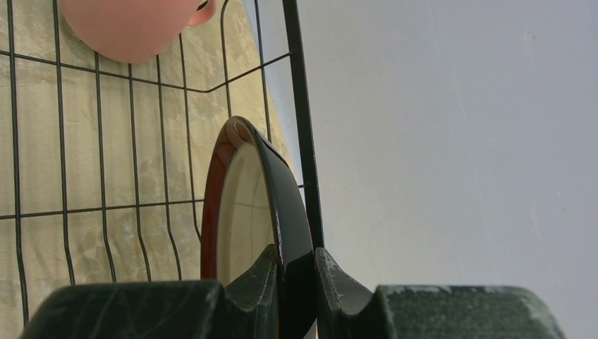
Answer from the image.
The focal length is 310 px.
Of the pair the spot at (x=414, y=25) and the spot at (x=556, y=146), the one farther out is the spot at (x=414, y=25).
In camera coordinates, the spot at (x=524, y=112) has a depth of 294 mm.
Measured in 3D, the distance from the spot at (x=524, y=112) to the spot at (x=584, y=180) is 82 mm.
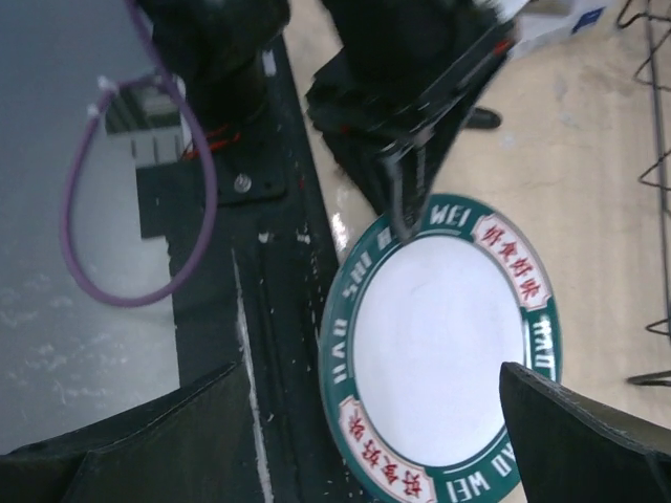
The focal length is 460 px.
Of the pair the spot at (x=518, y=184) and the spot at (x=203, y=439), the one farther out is the spot at (x=518, y=184).
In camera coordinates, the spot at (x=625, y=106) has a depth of 434 mm.
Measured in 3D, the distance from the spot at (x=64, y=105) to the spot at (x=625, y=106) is 526 mm.
